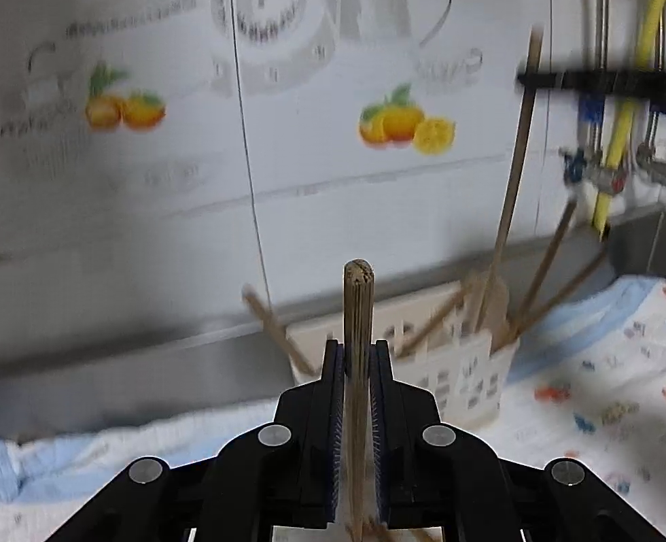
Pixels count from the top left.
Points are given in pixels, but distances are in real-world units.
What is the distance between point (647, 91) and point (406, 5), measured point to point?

273 millimeters

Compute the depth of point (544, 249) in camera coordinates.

474 millimeters

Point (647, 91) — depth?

100 millimeters

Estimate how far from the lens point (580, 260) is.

511 millimeters

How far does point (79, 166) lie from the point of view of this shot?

288 millimeters

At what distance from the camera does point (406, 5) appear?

308 millimeters

